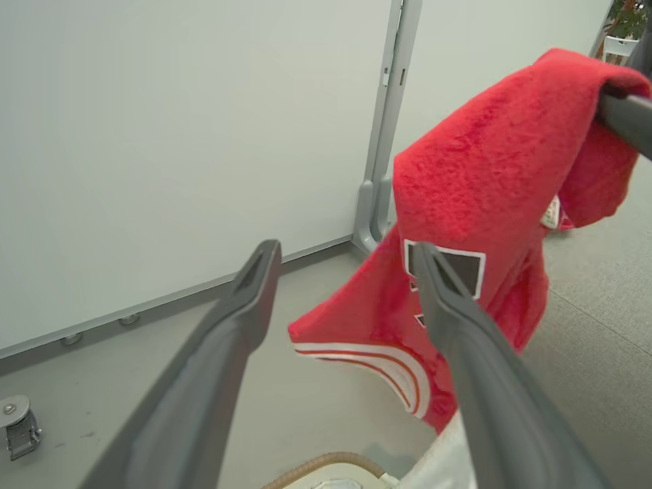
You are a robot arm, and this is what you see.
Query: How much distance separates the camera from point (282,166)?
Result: Somewhere near 65.0 centimetres.
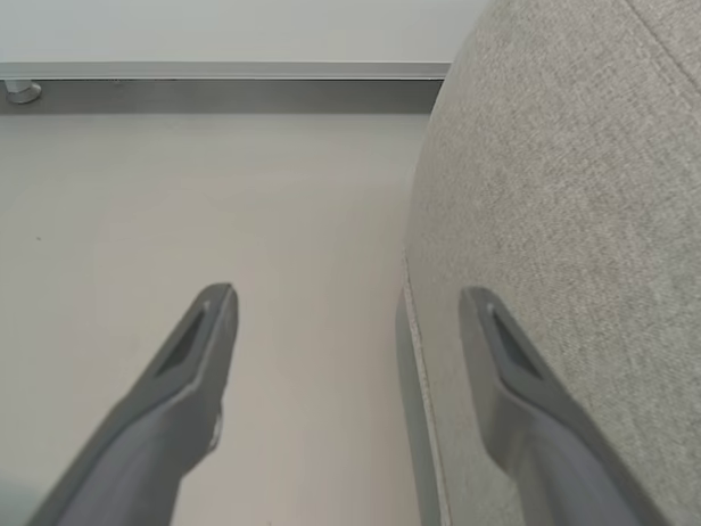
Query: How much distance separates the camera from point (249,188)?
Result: Somewhere near 55.3 centimetres.
